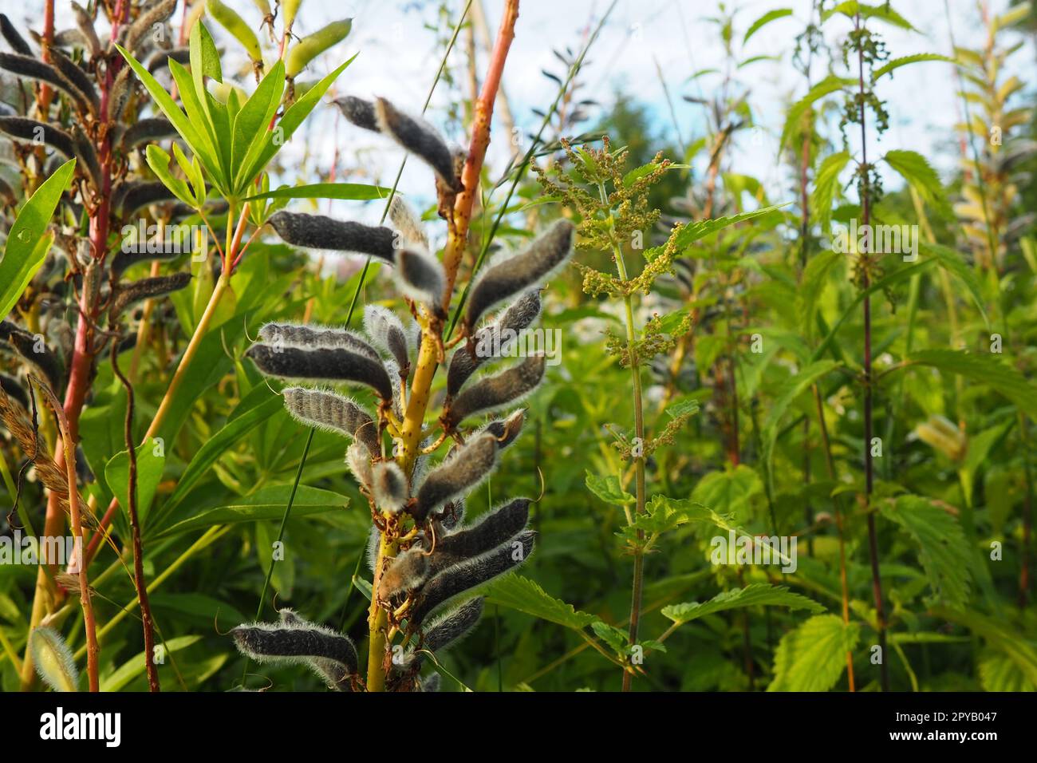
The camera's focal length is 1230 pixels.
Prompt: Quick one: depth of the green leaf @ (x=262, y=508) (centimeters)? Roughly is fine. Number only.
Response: 41

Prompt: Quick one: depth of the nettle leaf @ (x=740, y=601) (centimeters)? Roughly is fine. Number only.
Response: 37

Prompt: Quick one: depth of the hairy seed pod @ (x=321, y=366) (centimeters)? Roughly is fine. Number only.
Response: 31

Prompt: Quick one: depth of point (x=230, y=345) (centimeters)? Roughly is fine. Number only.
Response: 47

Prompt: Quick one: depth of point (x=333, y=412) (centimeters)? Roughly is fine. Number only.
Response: 32

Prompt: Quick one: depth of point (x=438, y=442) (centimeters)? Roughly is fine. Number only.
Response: 32

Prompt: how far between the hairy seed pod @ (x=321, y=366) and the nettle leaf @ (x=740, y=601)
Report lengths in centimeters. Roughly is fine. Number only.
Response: 15

